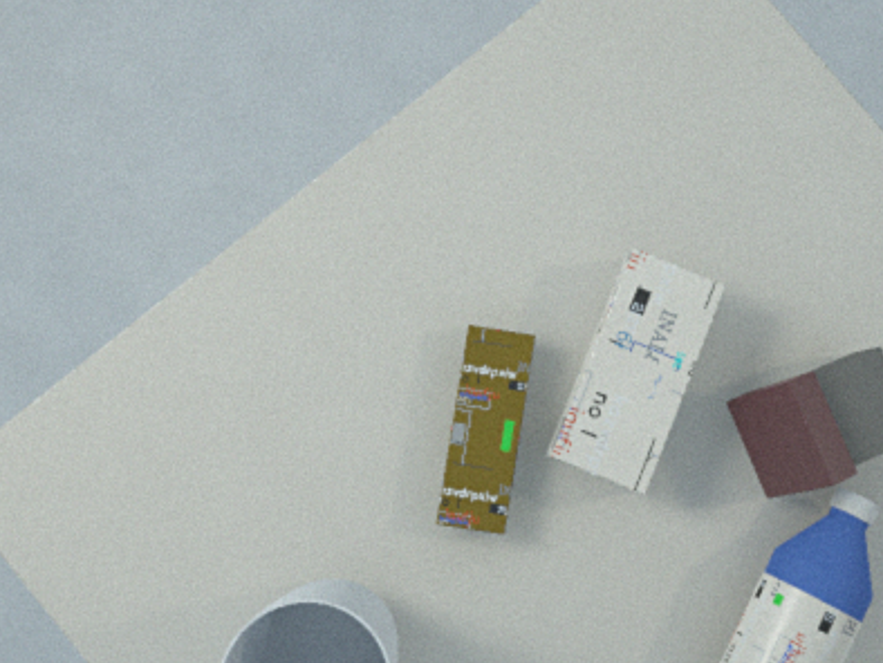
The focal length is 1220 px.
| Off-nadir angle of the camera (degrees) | 5° |
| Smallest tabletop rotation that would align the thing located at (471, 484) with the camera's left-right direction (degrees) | 81° |
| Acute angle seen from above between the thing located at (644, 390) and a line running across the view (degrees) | 67° |
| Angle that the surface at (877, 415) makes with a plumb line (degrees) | 90° |
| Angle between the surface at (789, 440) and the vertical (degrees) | 23° |
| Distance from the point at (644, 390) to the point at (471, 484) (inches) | 5.0in |
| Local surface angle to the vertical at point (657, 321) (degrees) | 90° |
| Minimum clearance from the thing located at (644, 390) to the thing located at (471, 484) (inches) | 0.8in |
